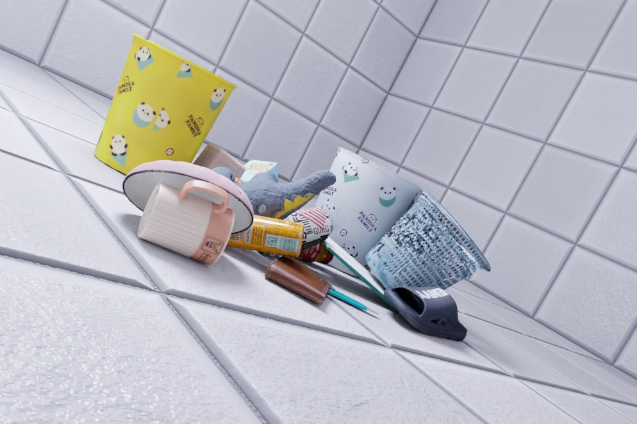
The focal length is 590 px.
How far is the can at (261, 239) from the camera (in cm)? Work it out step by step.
Edges: (230, 234), (302, 245)
Actual span ≈ 11.7 cm
Apparent span = sqrt((302 - 230)^2 + (245 - 234)^2) = 73 px
Distance = focal length * actual span / apparent span = 590 * 11.7 / 73 = 94.6 cm
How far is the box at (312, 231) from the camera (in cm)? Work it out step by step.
Edges: (283, 220), (332, 230)
Actual span ≈ 9.4 cm
Apparent span = sqrt((332 - 283)^2 + (230 - 220)^2) = 50 px
Distance = focal length * actual span / apparent span = 590 * 9.4 / 50 = 110.9 cm
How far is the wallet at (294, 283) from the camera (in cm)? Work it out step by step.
Edges: (270, 263), (328, 293)
Actual span ≈ 10.4 cm
Apparent span = sqrt((328 - 270)^2 + (293 - 263)^2) = 65 px
Distance = focal length * actual span / apparent span = 590 * 10.4 / 65 = 94.4 cm
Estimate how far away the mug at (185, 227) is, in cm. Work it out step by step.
Edges: (147, 200), (231, 233)
Actual span ≈ 11.9 cm
Apparent span = sqrt((231 - 147)^2 + (233 - 200)^2) = 90 px
Distance = focal length * actual span / apparent span = 590 * 11.9 / 90 = 78.0 cm
